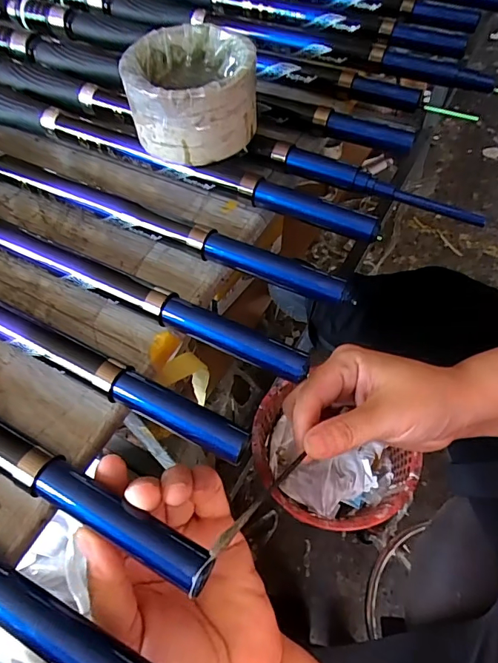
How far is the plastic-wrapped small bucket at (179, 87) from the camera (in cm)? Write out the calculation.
Edge pixels: (187, 24), (187, 166)
True span ≈ 9.1 cm
Span in pixels = 166 - 24 = 142 px
Focal length ≈ 430 px
Distance from the camera = focal length * true span / span in pixels = 430 * 9.1 / 142 = 27.6 cm
